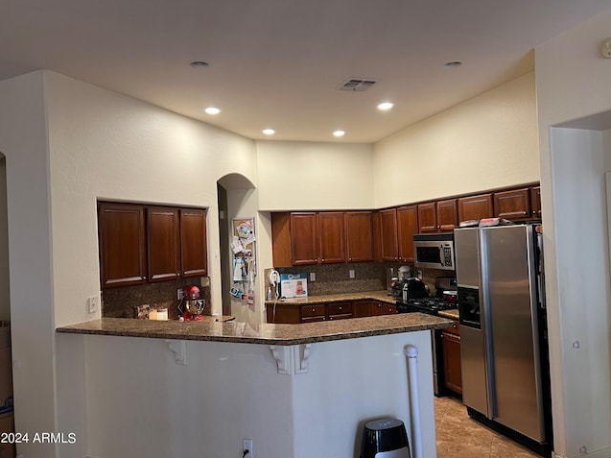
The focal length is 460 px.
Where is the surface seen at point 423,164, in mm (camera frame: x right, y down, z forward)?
(1345, -733, 5201)

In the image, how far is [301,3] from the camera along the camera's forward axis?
2.48m

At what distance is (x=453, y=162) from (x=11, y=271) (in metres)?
4.04

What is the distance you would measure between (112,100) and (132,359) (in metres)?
2.08

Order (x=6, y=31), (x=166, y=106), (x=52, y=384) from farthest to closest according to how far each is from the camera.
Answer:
(x=166, y=106)
(x=52, y=384)
(x=6, y=31)

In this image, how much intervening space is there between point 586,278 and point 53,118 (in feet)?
13.0

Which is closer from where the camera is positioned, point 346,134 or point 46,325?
point 46,325

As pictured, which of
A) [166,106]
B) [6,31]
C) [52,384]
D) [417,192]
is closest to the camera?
[6,31]

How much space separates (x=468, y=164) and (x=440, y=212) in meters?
0.66

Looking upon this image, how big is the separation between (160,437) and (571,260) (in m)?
3.09

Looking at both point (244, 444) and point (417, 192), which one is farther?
point (417, 192)

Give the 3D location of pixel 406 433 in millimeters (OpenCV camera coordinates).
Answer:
(611, 1239, 2768)

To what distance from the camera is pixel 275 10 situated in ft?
8.35

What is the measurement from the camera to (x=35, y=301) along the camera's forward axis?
3.27 m

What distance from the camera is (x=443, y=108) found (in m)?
4.72

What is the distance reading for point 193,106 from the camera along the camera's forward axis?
423 centimetres

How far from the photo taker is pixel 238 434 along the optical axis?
2.88m

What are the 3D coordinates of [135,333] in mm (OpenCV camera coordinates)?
(-1110, 683, 2986)

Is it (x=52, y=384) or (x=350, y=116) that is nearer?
(x=52, y=384)

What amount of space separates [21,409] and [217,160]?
9.50 ft

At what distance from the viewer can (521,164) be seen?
3833 mm

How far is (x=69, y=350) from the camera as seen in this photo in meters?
3.34

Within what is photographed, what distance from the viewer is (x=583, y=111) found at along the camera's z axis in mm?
2911
